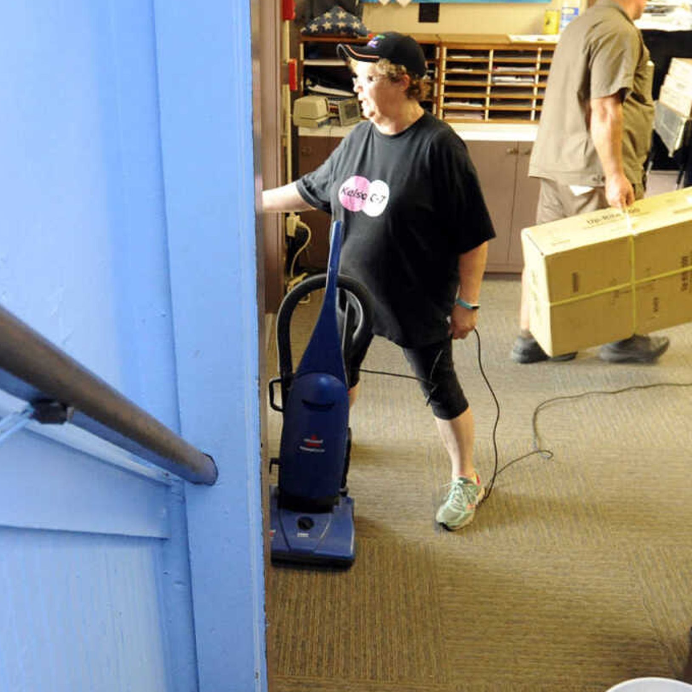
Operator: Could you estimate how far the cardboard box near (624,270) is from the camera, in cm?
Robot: 347.7 cm
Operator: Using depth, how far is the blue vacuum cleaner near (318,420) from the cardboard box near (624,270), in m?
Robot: 1.102 m
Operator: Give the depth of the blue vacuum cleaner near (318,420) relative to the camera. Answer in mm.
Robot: 3182 mm
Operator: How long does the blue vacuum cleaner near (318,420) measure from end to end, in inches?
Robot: 39.7 in
